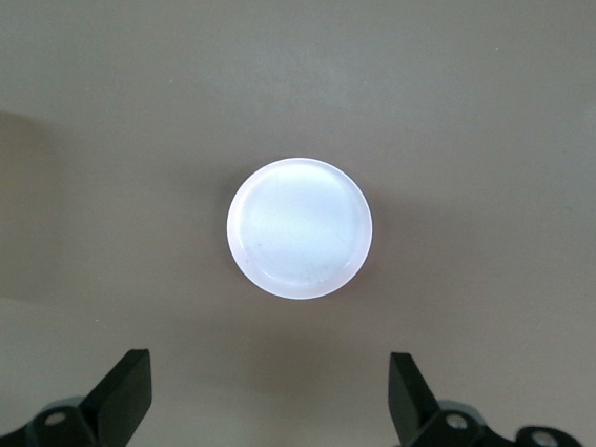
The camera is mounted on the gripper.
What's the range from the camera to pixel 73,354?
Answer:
23.4 inches
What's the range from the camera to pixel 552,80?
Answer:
19.0 inches
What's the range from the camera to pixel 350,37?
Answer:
19.0 inches
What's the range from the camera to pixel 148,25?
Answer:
19.3 inches
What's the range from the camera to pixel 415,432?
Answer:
4.6 inches
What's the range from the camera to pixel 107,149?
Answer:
20.7 inches
